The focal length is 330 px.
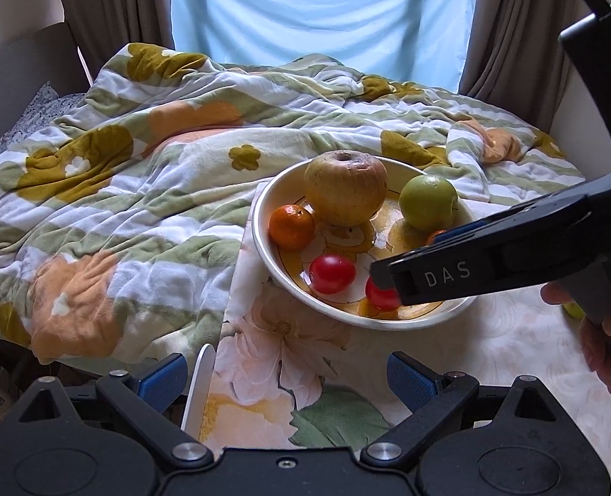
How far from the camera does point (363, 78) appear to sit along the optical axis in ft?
3.406

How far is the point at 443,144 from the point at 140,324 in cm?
78.4

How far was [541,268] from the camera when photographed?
8.3 cm

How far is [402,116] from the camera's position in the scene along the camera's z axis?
0.889 metres

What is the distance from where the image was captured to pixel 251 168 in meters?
0.641

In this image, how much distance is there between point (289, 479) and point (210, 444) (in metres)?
0.144

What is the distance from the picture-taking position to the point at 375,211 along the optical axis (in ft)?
0.877

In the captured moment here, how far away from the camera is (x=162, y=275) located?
463mm

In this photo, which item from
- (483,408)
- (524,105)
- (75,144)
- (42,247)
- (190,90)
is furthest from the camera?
(524,105)

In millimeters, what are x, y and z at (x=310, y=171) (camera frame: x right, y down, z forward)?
(5, -62, 262)

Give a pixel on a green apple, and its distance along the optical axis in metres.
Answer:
[428, 202], 0.263 metres

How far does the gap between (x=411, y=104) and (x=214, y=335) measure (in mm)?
904

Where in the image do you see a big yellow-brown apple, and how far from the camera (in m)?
[347, 187], 0.250 m

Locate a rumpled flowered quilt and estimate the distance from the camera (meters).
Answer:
(110,185), 0.651 meters

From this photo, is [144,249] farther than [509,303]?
Yes

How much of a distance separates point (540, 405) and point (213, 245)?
18.94 inches

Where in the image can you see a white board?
(203,384)

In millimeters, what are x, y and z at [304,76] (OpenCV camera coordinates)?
(2, -572, 994)

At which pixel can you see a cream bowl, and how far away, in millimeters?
(258, 220), 250 millimeters

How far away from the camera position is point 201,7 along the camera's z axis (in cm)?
109.7

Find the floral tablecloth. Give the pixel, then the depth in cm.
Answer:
(287, 340), 21.9 cm

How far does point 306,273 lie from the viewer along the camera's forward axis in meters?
0.254

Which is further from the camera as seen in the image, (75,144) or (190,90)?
(190,90)
